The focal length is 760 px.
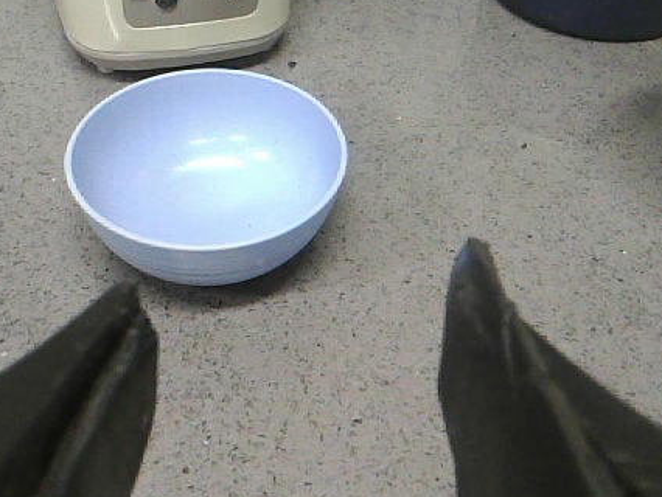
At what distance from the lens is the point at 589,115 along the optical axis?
0.490m

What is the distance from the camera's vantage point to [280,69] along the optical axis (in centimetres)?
50.7

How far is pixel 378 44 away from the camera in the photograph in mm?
535

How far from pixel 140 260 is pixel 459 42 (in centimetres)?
31.2

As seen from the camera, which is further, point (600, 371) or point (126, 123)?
point (126, 123)

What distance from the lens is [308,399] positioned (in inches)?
13.31

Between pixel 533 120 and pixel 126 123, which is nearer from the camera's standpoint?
pixel 126 123

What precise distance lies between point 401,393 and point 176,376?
9.9 cm

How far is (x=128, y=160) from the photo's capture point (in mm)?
394

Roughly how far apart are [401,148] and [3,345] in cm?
24.2

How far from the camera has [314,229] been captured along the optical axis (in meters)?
0.352

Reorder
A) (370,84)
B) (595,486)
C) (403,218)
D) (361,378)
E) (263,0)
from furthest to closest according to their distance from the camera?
(370,84) → (263,0) → (403,218) → (361,378) → (595,486)

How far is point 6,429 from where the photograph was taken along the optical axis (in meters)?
0.071

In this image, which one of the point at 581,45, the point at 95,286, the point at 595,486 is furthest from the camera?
the point at 581,45

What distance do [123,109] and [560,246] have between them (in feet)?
0.786

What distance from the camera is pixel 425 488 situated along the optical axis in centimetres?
31.6

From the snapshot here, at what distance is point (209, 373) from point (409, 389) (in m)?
0.088

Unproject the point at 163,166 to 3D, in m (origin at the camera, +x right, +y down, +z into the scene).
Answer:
(-0.090, -0.044, 0.408)

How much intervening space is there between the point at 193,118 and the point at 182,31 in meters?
0.080

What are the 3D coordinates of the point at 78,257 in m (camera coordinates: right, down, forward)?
(-0.126, 0.004, 0.384)

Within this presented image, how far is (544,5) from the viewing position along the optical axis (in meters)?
0.550

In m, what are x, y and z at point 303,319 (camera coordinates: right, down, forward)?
(-0.013, 0.033, 0.367)

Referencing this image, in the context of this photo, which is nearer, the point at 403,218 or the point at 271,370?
the point at 271,370
